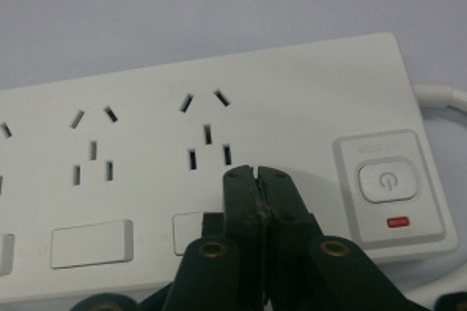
If the camera panned right, would the white power strip at (x=57, y=187)'s distance from the centre of the view grow?
[1] no
[2] yes
Answer: 2
Suppose the image is cut in two down the middle and only the left piece is saved. Is the power button at (x=387, y=179) in the saved piece?
[1] yes
[2] no
Answer: 2
To set a cup at the far right of the pair in the image, next to which object should it go, the power button at (x=387, y=179) or the white power strip at (x=57, y=187)?
[1] the white power strip
[2] the power button
Answer: 2
